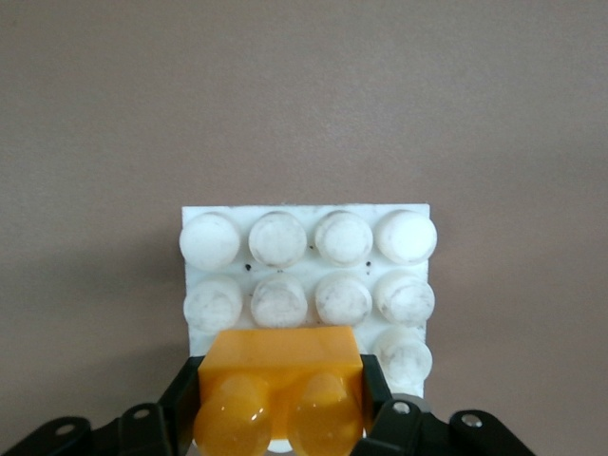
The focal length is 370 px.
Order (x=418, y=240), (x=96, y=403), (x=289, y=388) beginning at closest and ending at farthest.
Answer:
(x=289, y=388) < (x=418, y=240) < (x=96, y=403)

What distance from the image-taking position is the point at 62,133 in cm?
17.7

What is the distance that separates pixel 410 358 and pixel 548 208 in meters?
0.113

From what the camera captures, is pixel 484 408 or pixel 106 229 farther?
pixel 484 408

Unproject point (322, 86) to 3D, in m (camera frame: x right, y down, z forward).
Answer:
(0.008, -0.072, 0.183)

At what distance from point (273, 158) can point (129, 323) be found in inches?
4.50

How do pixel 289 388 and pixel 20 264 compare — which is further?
pixel 20 264

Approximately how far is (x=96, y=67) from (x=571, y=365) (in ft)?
0.994

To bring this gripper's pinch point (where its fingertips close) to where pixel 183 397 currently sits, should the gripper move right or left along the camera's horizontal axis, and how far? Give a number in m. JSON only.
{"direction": "left", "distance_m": 0.032}

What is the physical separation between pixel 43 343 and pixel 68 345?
0.042 ft

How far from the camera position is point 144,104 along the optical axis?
178mm

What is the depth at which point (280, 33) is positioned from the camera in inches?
7.02

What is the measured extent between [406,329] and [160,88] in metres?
0.171

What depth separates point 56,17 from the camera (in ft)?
0.559

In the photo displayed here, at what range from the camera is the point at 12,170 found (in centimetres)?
17.8

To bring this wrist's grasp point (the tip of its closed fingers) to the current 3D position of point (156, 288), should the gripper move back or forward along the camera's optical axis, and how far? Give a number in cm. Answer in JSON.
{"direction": "forward", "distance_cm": 2.6}

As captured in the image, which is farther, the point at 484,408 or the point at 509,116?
the point at 484,408

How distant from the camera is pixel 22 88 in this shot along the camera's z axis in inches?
6.82

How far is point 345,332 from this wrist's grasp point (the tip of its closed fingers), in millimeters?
32

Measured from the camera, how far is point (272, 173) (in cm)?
18.7

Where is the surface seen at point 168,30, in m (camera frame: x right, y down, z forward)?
(-0.066, -0.096, 0.175)

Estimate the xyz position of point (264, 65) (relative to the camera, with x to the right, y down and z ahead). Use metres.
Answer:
(-0.021, -0.082, 0.180)

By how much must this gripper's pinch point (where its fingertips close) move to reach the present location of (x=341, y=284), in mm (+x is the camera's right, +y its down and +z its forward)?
(27, -37, 13)

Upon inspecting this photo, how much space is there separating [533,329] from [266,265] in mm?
158

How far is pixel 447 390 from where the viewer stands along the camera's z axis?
211 millimetres

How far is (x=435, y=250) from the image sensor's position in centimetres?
19.9

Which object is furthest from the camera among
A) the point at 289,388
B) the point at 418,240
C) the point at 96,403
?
the point at 96,403
